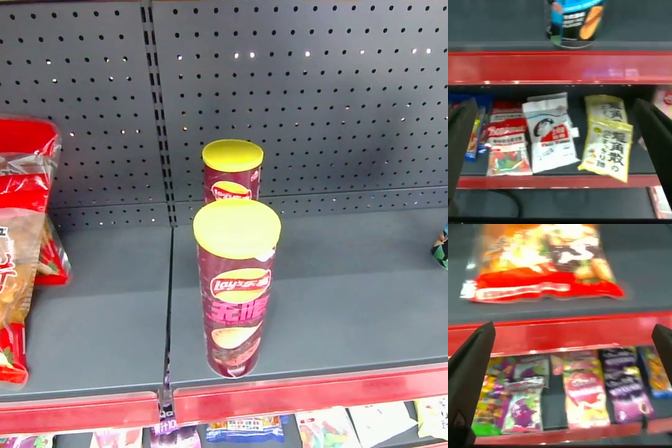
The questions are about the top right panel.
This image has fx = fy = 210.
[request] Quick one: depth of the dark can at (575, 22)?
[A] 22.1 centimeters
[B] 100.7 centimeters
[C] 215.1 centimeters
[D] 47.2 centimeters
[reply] A
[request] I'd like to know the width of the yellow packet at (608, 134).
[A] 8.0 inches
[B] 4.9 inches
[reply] B
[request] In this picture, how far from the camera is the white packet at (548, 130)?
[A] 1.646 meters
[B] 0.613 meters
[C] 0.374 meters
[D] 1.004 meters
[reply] B
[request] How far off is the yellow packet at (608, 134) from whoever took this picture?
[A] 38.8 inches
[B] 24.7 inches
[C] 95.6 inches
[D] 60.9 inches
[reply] B
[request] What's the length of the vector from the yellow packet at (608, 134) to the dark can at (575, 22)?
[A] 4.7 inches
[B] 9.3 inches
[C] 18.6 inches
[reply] C
